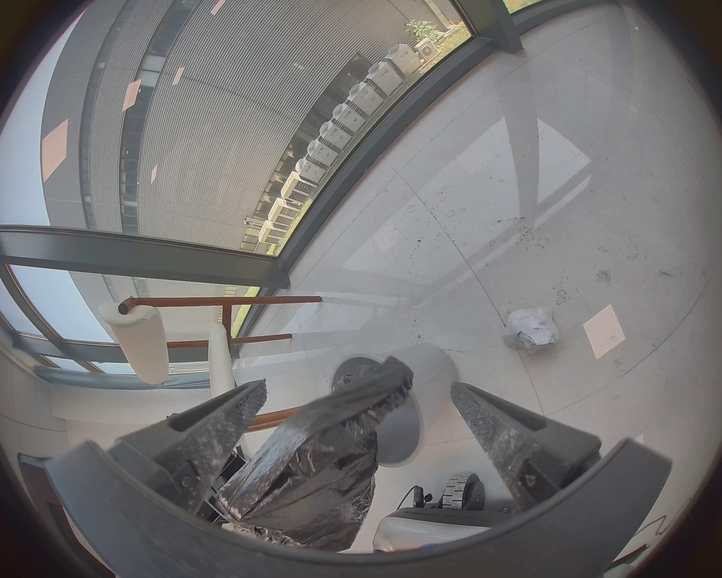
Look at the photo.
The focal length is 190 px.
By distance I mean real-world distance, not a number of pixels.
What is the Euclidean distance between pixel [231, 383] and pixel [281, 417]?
About 16.4 cm, straight-line.

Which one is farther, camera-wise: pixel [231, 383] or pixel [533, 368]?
That would be pixel [231, 383].

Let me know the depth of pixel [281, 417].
Roughly 45.4 cm from the viewpoint.

